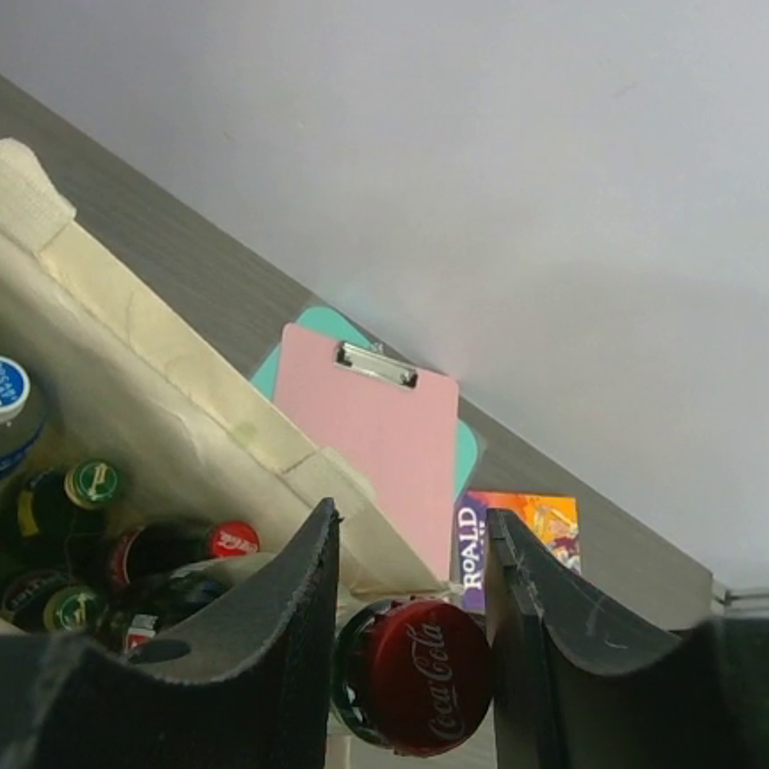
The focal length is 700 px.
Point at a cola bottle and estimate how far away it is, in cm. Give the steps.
Location: (414, 675)
Endpoints: (412, 599), (412, 755)
Apparent span = 755 − 599 = 156 px
Actual span ≈ 2.6 cm
Depth = focal length × actual span / apparent span = 700 × 2.6 / 156 = 11.7 cm
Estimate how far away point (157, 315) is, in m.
0.307
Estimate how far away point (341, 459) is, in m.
0.344
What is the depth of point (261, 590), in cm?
9.4
